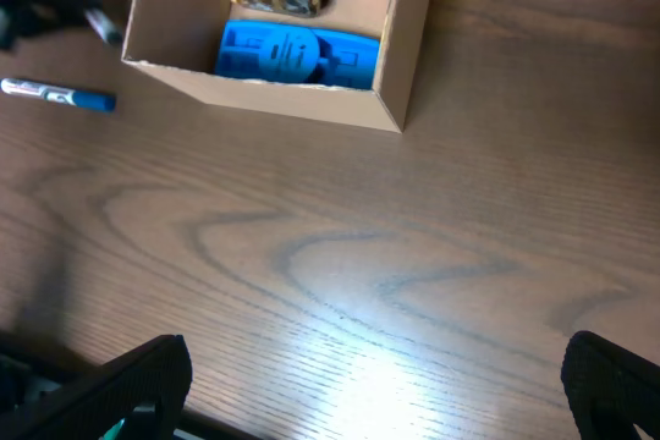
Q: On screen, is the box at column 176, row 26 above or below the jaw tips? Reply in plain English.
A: The box at column 176, row 26 appears above the jaw tips in the image.
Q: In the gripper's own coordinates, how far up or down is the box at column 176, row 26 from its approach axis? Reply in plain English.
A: The gripper's vertical error to the box at column 176, row 26, expressed in its own frame, is 8.1 cm up.
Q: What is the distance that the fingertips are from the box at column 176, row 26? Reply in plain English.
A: The gap between the jaw tips and the box at column 176, row 26 is about 33.3 cm.
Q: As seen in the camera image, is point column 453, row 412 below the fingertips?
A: Yes.
